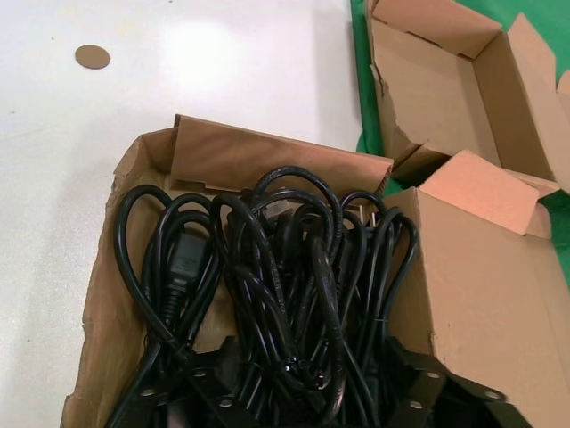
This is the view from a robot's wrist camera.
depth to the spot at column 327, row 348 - 22.0 centimetres
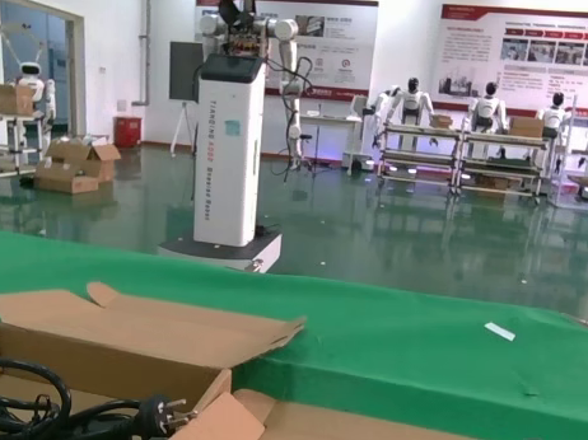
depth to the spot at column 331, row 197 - 504.9 centimetres
